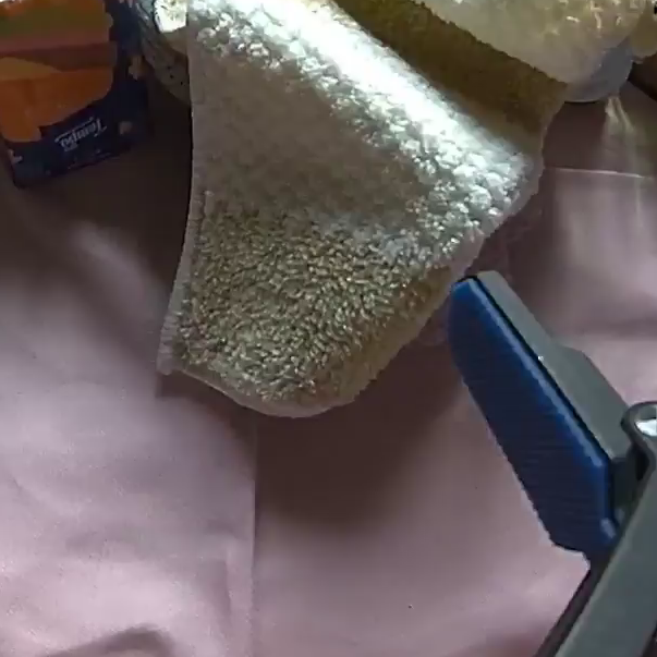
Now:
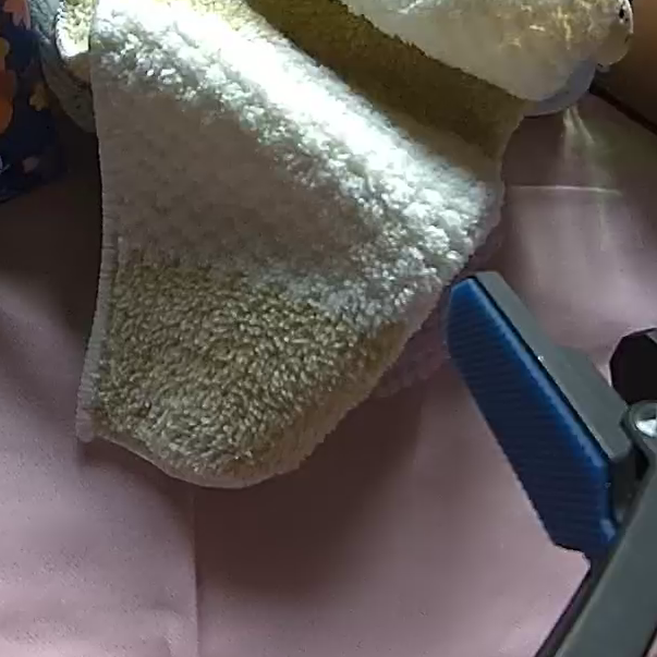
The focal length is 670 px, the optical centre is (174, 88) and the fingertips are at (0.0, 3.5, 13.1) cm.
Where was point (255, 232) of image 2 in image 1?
[326, 187]
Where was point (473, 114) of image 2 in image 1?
[518, 96]
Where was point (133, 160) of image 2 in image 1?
[222, 122]
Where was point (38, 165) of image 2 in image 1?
[131, 128]
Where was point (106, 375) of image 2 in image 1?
[188, 313]
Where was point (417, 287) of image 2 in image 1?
[462, 237]
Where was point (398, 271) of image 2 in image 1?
[446, 222]
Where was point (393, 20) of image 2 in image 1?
[449, 8]
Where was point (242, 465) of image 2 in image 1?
[305, 394]
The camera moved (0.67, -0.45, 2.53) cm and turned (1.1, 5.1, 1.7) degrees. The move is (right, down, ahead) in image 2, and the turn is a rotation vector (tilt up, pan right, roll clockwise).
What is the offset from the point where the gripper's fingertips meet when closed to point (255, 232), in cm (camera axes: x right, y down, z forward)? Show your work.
Match in image 1: (326, 187)
Lens distortion: small
Without the rotation = (326, 187) rotated by (-1.1, -5.1, -1.7) degrees = (268, 195)
Disparity in y = 195 - 232 = -37 px
Pixels from centre = 195 - 88 = 107 px
Depth = (focal length * move down - pixels from centre * move ahead) / disparity = (670 * (-0.45) - 107 * 2.53) / (-37) = (-301.5 - 270.71) / (-37) = -572.21 / (-37) = 15.5 cm
Right of the camera = (x - centre x) * depth / focal length = (255 - 174) * 15.5 / 670 = 1.9 cm
Down from the camera = (y - centre y) * depth / focal length = (232 - 88) * 15.5 / 670 = 3.3 cm
From the fingertips = (right, down, depth) - fingertips = (1.9, 3.3, 15.5) - (0.0, 3.5, 13.1) = (1.9, -0.2, 2.4) cm
Is that point where the fingertips would close? no
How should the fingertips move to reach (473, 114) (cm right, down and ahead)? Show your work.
Match in image 1: (518, 96)
Lens distortion: too large to triangulate
Depth by eye: about 16.9 cm
Right of the camera: about 8.1 cm
Down from the camera: about 0.7 cm
From the fingertips = (right, down, depth) - fingertips = (8.1, 0.7, 16.9) - (0.0, 3.5, 13.1) = (8.1, -2.8, 3.8) cm
Is that point where the fingertips would close? no
